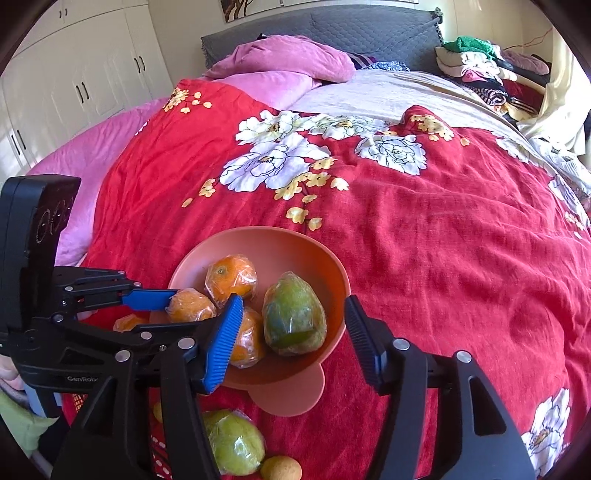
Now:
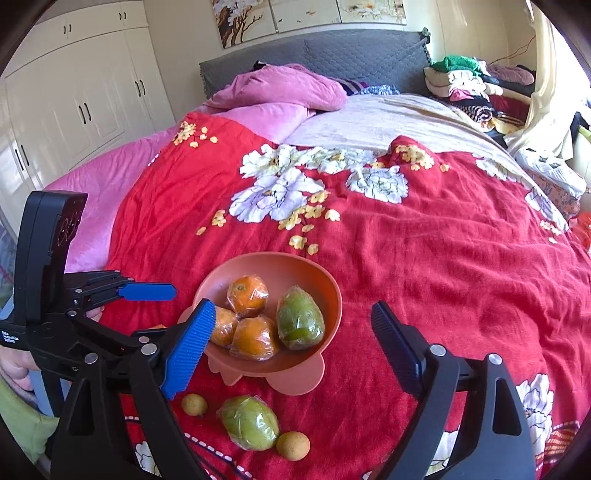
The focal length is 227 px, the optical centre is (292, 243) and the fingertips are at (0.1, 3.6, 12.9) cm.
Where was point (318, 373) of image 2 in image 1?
[315, 391]
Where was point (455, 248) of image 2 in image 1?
[485, 232]
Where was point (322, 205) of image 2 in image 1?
[327, 172]
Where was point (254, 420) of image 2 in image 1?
[232, 445]
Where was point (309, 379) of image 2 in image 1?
[304, 397]
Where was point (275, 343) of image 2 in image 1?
[260, 346]
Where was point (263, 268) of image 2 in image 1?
[254, 246]
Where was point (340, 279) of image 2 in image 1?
[349, 263]
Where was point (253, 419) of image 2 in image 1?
[231, 444]
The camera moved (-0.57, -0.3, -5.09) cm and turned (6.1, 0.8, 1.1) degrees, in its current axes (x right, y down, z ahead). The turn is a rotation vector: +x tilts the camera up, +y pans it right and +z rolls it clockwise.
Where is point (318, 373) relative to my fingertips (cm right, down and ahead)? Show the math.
In image 1: (315, 391)
Lens distortion: large, but it has little effect on this depth
Without the rotation = (315, 391) rotated by (-6.1, -0.8, -1.1) degrees = (317, 427)
Shift in y = 427 - 373 = 54 px
Pixels from centre = 427 - 243 = 184 px
Depth = (focal length * move down - pixels from centre * move ahead) / shift = (227 * (-0.3) - 184 * (-5.09)) / 54 = (-68.1 - (-936.56)) / 54 = 868.46 / 54 = 16.1 cm
Right of the camera ≈ 2.1 cm
Down from the camera ≈ 10.5 cm
From the fingertips = (right, down, depth) - fingertips = (2.1, 10.5, 16.1) - (0.1, 3.6, 12.9) = (2.0, 6.9, 3.2) cm
Between the fingers? no
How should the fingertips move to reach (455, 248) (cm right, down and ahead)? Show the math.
In image 1: (485, 232)
Lens distortion: too large to triangulate
Depth ≈ 21.1 cm
Right of the camera ≈ 18.7 cm
Down from the camera ≈ 0.6 cm
From the fingertips = (right, down, depth) - fingertips = (18.7, 0.6, 21.1) - (0.1, 3.6, 12.9) = (18.6, -3.0, 8.2) cm
Between the fingers? no
